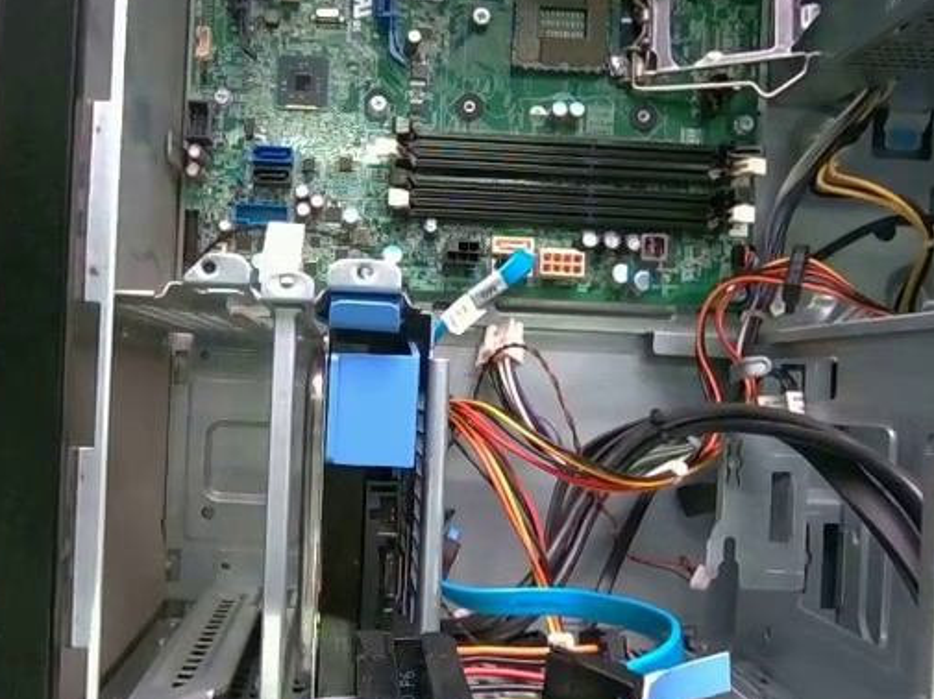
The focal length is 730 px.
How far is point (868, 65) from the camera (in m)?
0.283
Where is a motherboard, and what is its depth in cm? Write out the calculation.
Position in the image: (407, 93)
Endpoints: (188, 103), (758, 117)
Apparent span = √((758 − 188)² + (117 − 103)²) = 570 px
Physical span ≈ 24.3 cm
Distance from the camera = focal length × physical span / apparent span = 730 × 24.3 / 570 = 31.1 cm
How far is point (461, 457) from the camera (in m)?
0.329
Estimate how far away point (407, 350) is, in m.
0.177
